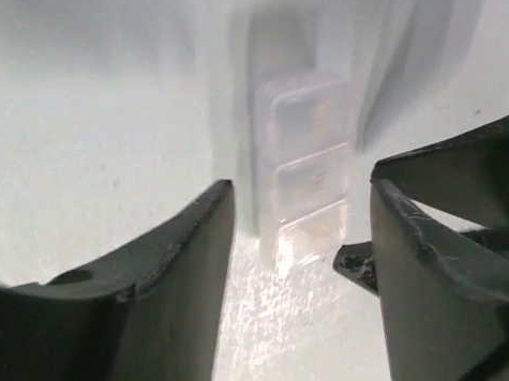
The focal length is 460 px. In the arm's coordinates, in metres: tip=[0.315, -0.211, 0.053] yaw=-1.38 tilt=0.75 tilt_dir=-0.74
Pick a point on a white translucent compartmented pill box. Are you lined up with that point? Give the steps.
White translucent compartmented pill box: at (302, 116)
Spot straight below the gripper: (229, 138)
Offset right in the image ≈ 0.036 m
Offset up in the image ≈ 0.001 m
Image right, in the arm's axes = (cos(yaw), sin(yaw)) = (cos(-1.38), sin(-1.38)) = (0.190, -0.982)
Image up, in the arm's axes = (-sin(yaw), cos(yaw)) = (0.982, 0.190)
Move = offset right * image right + offset up * image up = 0.036 * (0.190, -0.982) + 0.001 * (0.982, 0.190) = (0.008, -0.035) m
New position = tip + move = (0.315, -0.211) + (0.008, -0.035) = (0.323, -0.246) m
Distance to move = sqrt(0.008^2 + (-0.035)^2) = 0.036 m
Lined up (within 0.02 m)? 0.036 >= 0.02, so no
